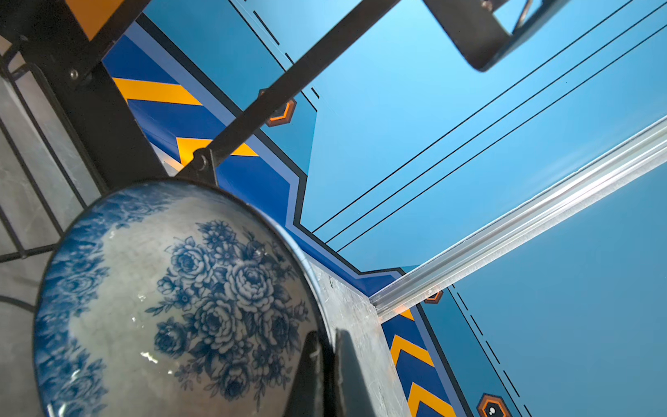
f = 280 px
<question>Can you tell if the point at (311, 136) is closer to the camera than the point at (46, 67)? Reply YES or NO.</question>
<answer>NO</answer>
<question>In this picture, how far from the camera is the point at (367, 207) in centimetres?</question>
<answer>Close to 44.8 centimetres.</answer>
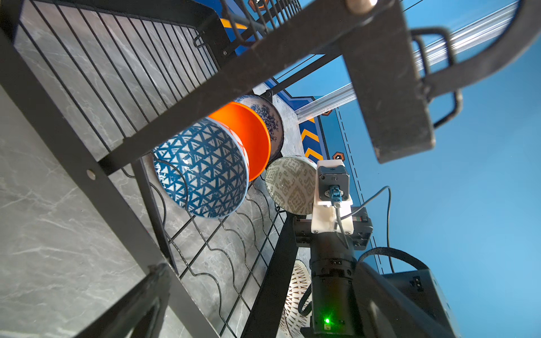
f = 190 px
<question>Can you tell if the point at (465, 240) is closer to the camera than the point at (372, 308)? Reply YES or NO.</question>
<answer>NO</answer>
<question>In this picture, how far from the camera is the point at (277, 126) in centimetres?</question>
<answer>Close to 31.6 centimetres.</answer>
